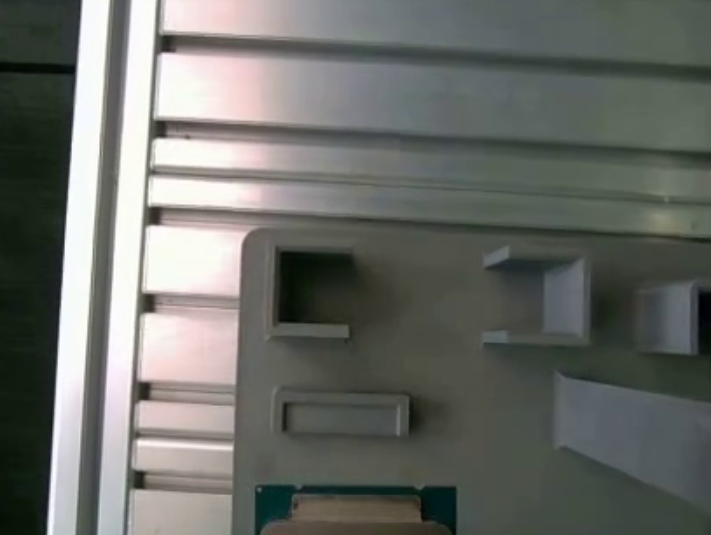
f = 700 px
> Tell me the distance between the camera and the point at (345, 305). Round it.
31 cm or so.
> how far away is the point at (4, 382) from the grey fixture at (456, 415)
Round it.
Somewhere around 103 cm.
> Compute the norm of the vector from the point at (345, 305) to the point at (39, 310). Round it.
That's roughly 98 cm.
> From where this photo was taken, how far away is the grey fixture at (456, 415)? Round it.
The grey fixture at (456, 415) sits about 31 cm away.
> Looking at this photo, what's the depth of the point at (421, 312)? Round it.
Around 31 cm.
